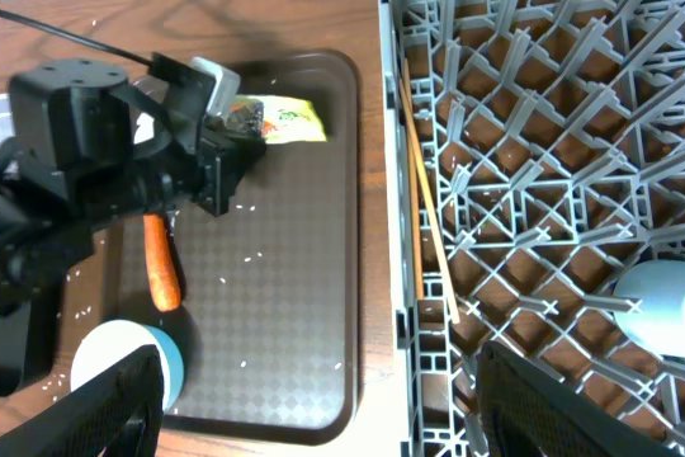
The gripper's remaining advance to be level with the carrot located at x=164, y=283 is 31 centimeters.
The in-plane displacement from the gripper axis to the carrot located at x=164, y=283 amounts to 17 centimeters left and 17 centimeters down.
